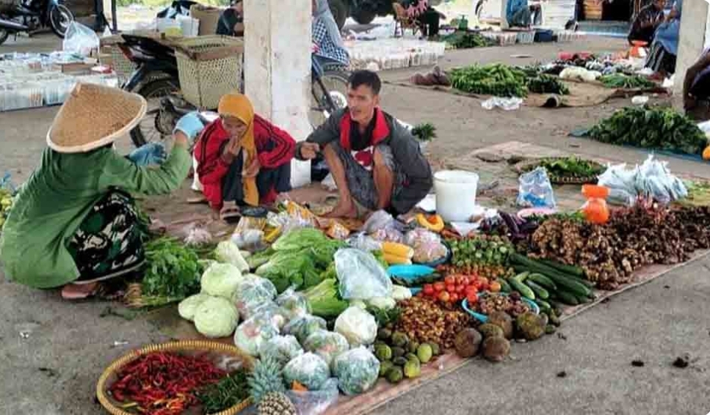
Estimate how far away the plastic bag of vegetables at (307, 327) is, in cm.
330.6
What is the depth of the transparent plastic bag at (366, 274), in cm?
365.0
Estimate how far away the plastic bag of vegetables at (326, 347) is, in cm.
317.0
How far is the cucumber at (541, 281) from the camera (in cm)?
396.1
